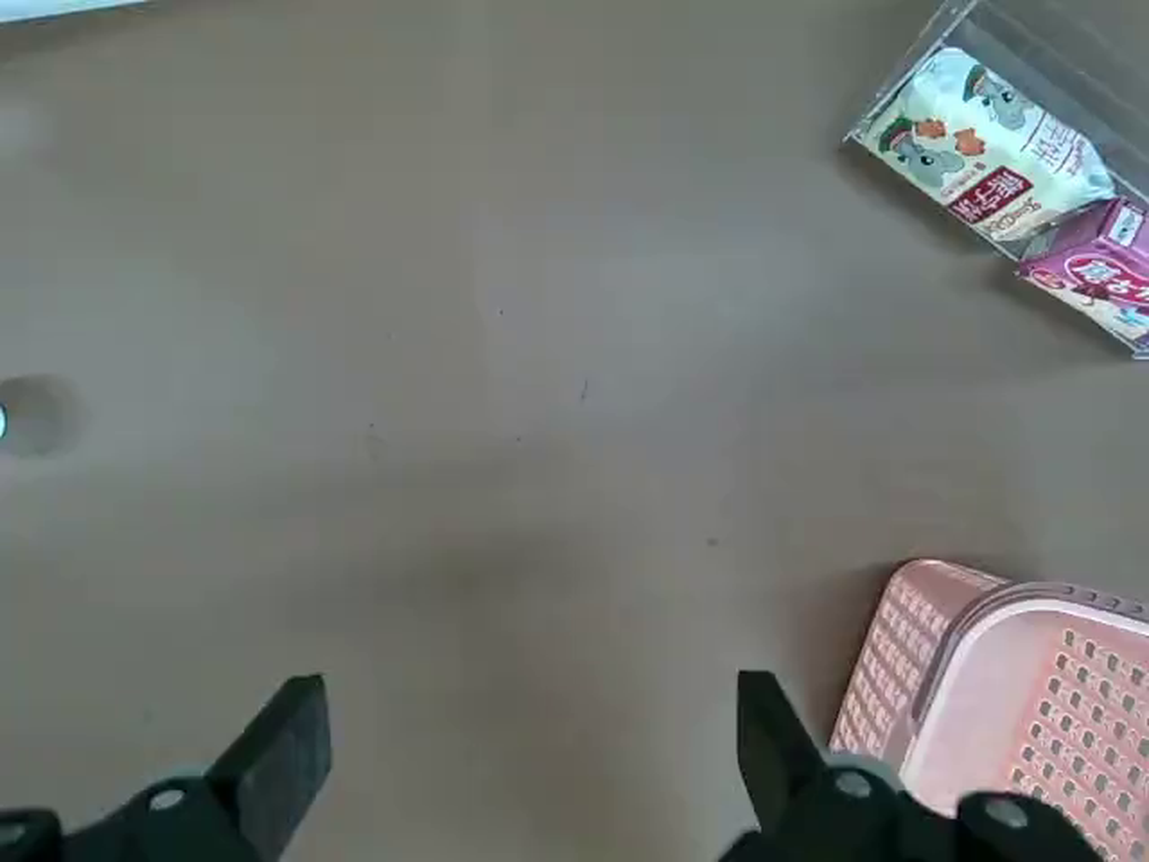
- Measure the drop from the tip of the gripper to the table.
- 46.8 centimeters
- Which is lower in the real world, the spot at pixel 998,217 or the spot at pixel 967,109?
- the spot at pixel 998,217
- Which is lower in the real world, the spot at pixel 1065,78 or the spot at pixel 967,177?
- the spot at pixel 967,177
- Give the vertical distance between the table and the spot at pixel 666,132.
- 0.0 centimeters
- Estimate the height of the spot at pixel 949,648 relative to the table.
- 15.9 centimeters
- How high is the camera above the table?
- 61.6 centimeters
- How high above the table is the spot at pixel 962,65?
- 11.5 centimeters
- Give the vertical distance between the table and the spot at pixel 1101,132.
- 9.1 centimeters
